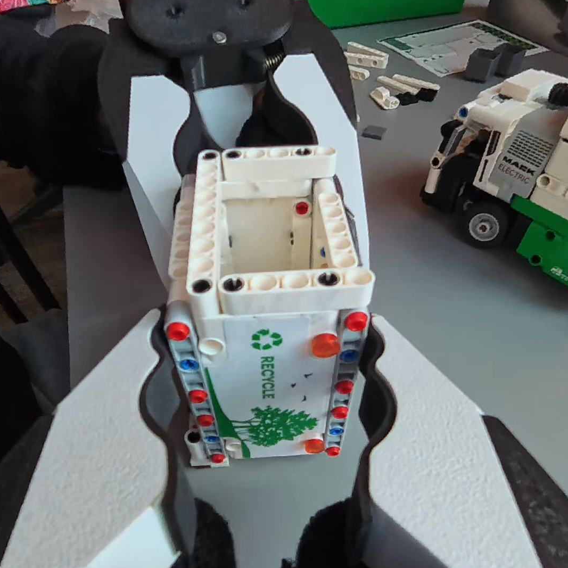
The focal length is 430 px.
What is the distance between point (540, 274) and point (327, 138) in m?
0.165

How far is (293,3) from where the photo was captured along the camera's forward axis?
0.215 meters

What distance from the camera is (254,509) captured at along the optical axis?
162 mm

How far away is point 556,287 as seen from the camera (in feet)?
0.843

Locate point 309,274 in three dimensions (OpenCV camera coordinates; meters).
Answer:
(0.006, -0.001, 0.112)

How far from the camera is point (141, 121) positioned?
0.186 m

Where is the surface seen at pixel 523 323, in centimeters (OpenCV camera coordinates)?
(12.9, 2.5, 23.6)

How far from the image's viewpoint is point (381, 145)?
0.380 meters

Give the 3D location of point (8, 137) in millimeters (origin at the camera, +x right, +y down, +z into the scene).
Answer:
(-198, -98, 326)

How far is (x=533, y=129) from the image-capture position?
23.8 centimetres

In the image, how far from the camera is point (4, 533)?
0.060 m

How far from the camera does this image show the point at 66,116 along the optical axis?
0.311 meters

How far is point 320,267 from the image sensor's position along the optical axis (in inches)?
5.89

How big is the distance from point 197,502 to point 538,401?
164mm
